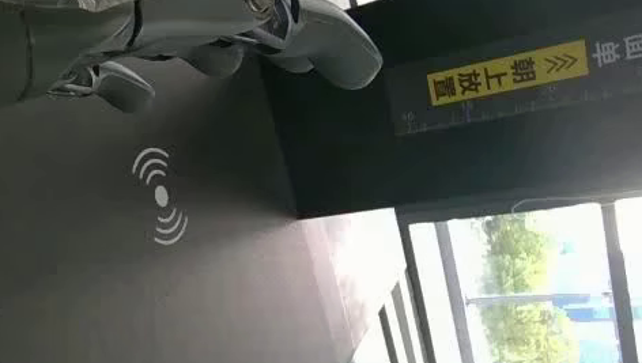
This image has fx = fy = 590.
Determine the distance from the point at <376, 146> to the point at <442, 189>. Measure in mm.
55 millimeters
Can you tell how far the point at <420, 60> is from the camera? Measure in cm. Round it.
41 centimeters
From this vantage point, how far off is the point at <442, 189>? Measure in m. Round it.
0.43 meters
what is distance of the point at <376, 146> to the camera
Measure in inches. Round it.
17 inches
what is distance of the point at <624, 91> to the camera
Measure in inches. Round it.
15 inches
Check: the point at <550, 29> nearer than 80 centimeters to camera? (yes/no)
yes
